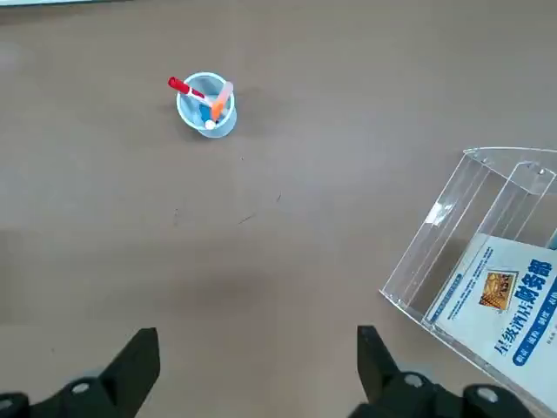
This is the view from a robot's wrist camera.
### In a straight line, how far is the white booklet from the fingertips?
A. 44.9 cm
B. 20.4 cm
A

